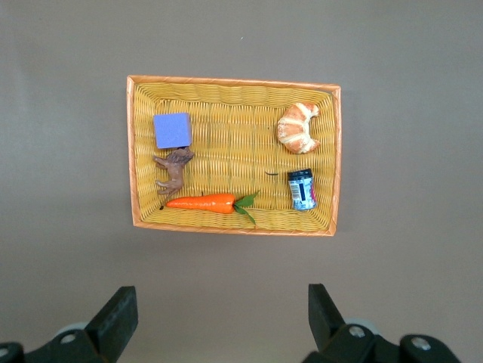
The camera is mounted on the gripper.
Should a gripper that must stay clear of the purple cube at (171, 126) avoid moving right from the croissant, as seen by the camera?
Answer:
no
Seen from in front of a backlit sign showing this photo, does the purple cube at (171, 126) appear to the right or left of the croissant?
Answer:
left
